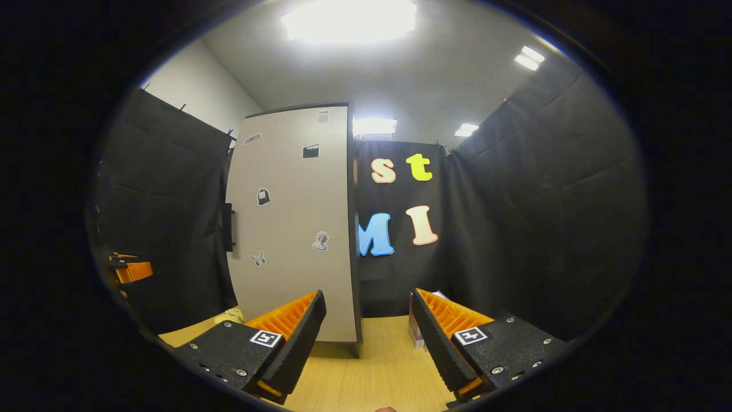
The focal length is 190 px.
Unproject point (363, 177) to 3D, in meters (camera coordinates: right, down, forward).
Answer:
(-0.023, -0.246, 1.196)

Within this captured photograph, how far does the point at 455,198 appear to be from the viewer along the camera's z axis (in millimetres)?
1121

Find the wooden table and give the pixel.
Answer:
[377,378]

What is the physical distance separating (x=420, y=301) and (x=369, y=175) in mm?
1138

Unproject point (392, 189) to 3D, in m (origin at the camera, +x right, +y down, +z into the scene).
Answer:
(0.164, -0.154, 1.186)

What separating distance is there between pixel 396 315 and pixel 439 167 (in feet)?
3.96

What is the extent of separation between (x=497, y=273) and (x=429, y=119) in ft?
8.67

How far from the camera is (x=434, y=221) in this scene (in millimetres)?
1107

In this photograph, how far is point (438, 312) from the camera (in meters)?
0.10

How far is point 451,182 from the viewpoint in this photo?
120.3 cm

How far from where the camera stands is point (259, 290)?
0.38 meters

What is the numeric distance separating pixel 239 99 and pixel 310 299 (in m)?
2.58

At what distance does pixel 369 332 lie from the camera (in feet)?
1.88

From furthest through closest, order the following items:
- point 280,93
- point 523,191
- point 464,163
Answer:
point 280,93
point 464,163
point 523,191

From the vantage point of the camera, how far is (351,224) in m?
0.41

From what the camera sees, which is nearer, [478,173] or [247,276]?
[247,276]

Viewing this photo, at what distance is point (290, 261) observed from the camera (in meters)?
0.40

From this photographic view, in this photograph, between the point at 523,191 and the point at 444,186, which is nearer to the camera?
the point at 523,191
